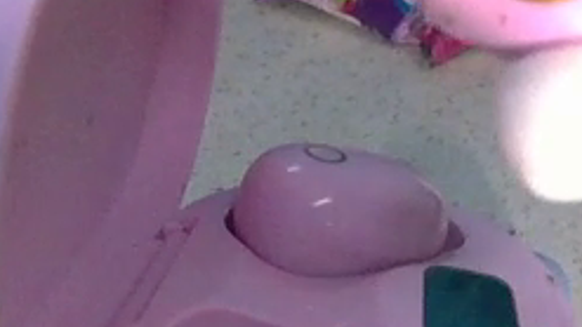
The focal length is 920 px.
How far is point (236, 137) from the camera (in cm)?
45.3
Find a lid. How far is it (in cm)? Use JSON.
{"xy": [36, 109], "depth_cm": 6.7}
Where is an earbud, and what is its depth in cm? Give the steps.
Location: (319, 210)
Endpoints: (234, 210), (446, 210)
Apparent size = 446 - 234 = 212 px
True size ≈ 2.0 cm
Distance = focal length · true size / apparent size = 920 · 2.0 / 212 = 8.7 cm
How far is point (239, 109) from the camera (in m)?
0.474
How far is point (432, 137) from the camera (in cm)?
43.1
